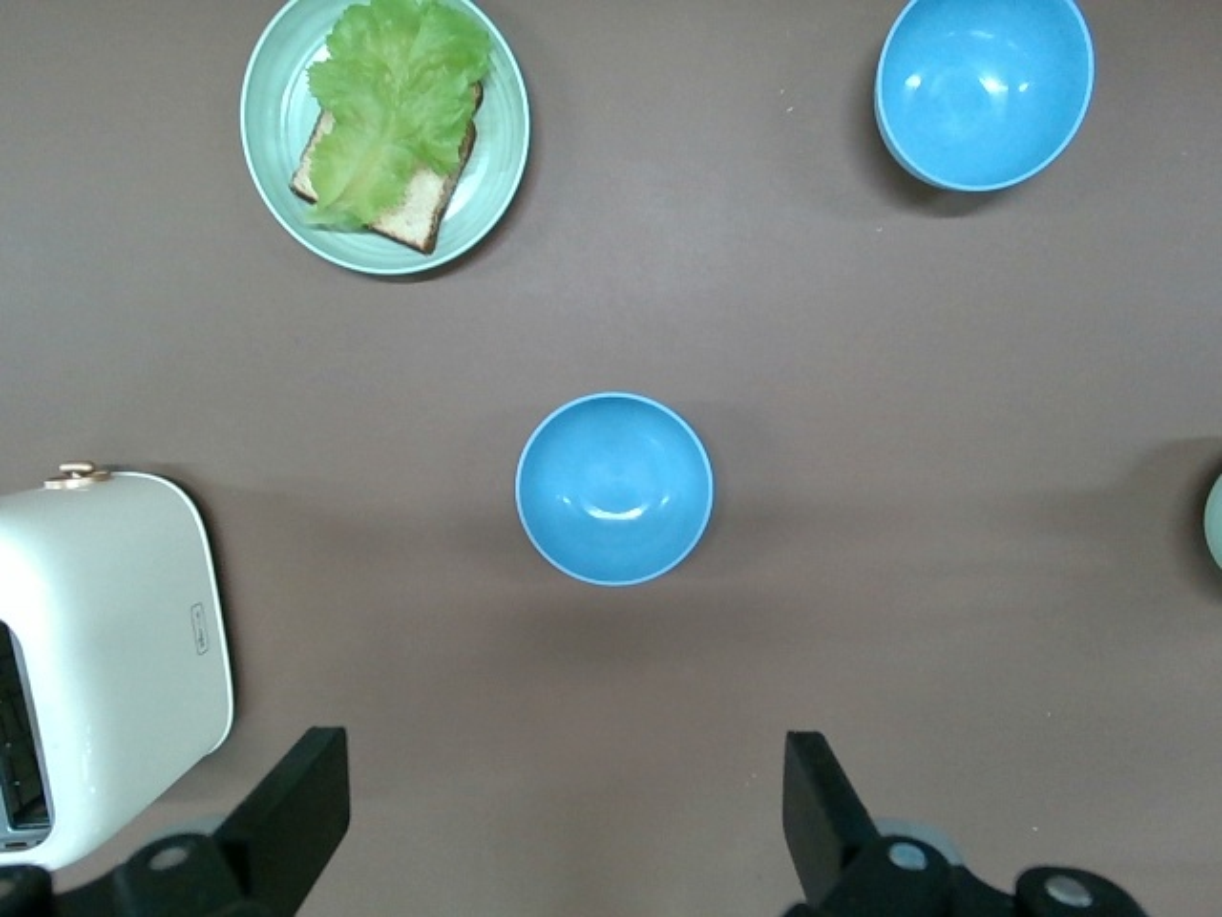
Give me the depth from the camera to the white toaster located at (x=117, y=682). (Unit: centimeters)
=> 45.8cm
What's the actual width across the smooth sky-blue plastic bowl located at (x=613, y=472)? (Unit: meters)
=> 0.136m
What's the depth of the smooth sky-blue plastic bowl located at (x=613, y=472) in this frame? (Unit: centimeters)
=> 54.5cm
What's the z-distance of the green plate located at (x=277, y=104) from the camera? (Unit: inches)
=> 20.6in
